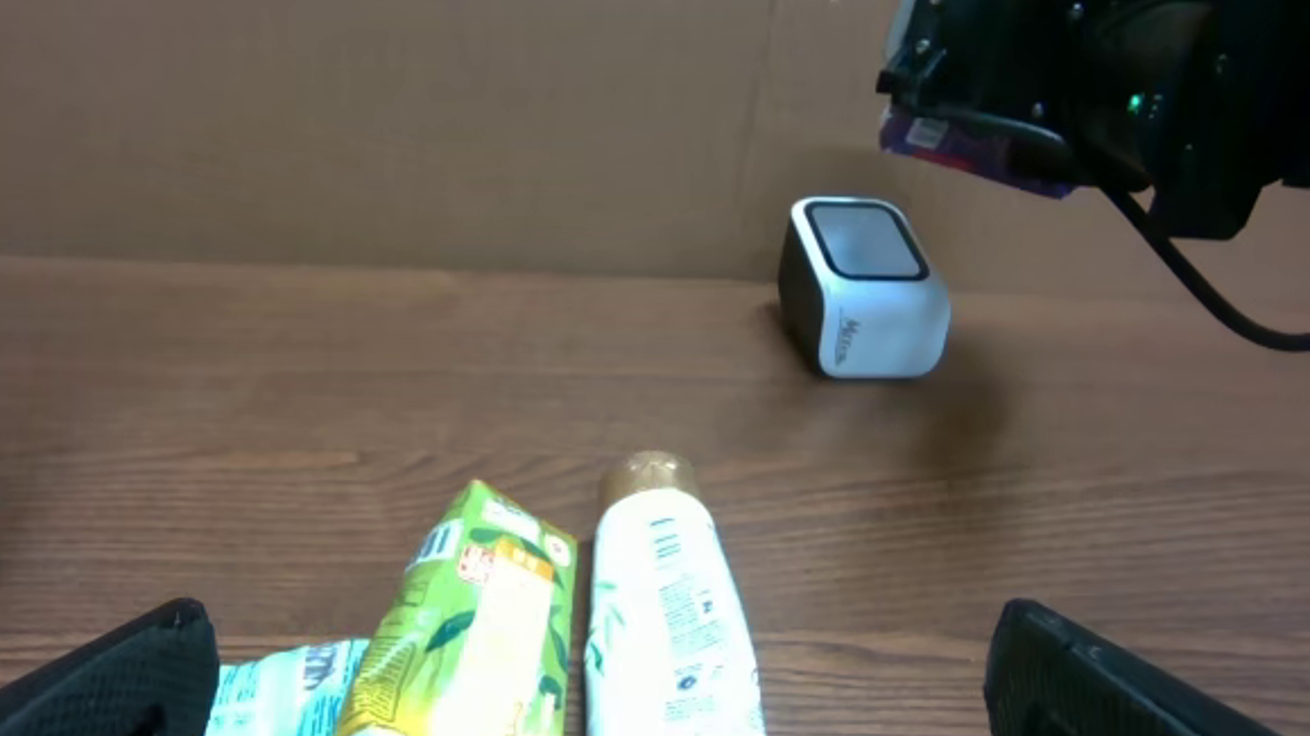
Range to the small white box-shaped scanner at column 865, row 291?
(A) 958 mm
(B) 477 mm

(B) 477 mm

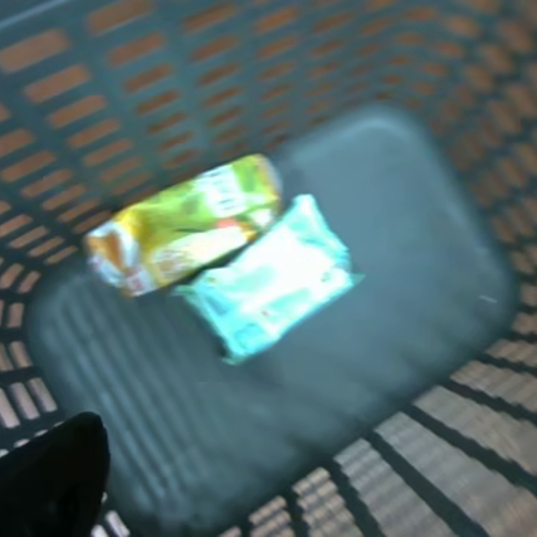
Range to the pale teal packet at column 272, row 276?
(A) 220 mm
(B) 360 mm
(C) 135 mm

(B) 360 mm

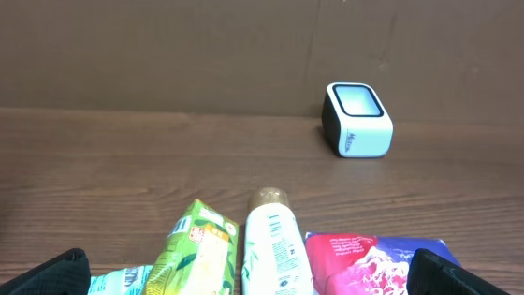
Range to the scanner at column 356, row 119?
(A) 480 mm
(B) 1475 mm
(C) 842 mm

(A) 480 mm

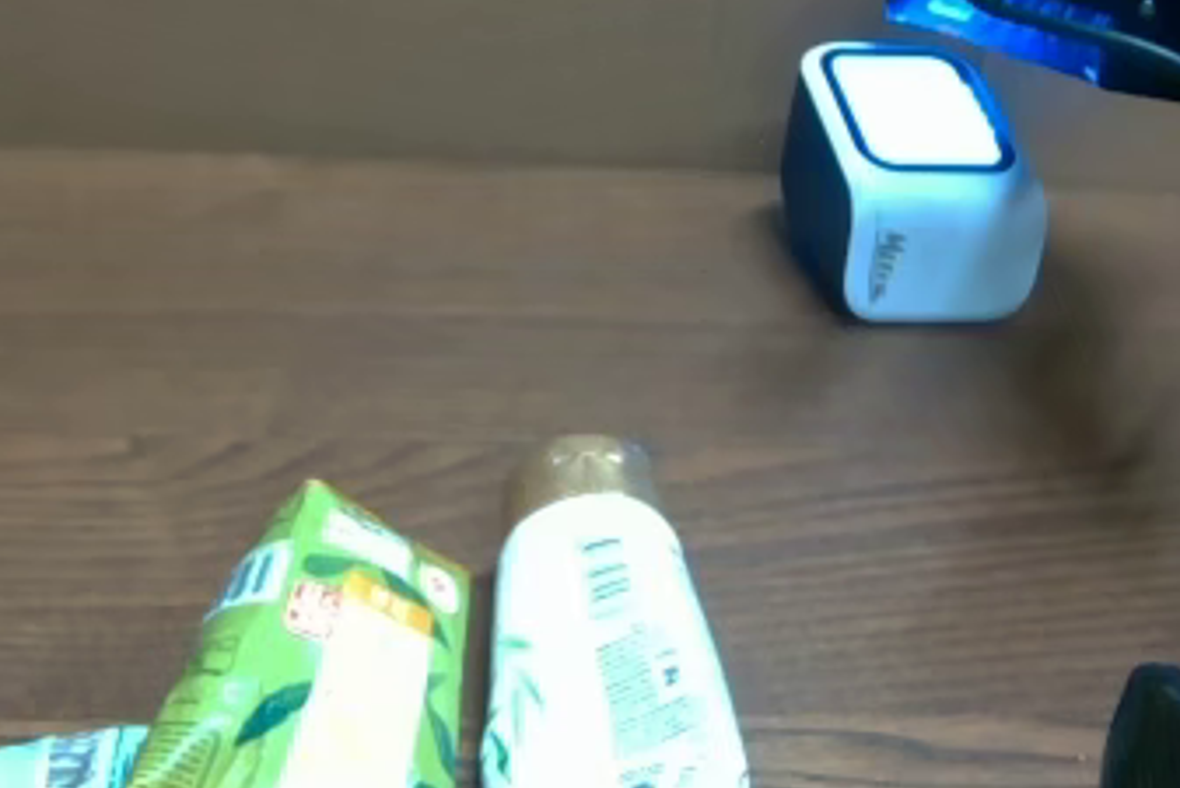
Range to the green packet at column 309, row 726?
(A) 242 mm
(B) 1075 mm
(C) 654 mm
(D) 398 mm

(A) 242 mm

